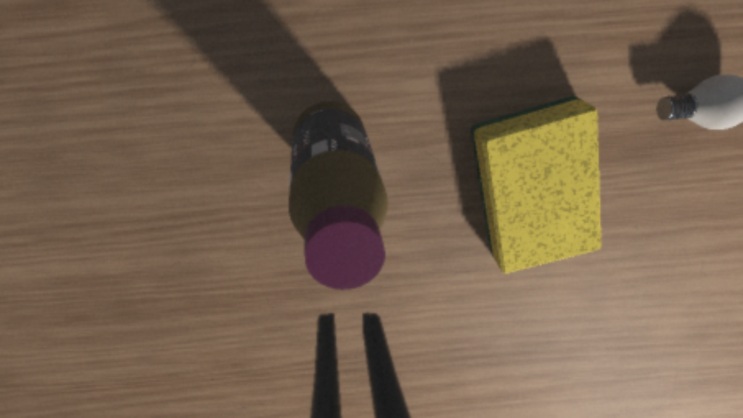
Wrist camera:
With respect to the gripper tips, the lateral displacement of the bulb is 8.3 in to the right.
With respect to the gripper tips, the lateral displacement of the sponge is 5.0 in to the right.
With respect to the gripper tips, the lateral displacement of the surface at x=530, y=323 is 6.2 in to the right.
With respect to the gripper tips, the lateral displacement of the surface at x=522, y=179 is 4.5 in to the right.
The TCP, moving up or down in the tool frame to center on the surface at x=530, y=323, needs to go 6.9 in down.
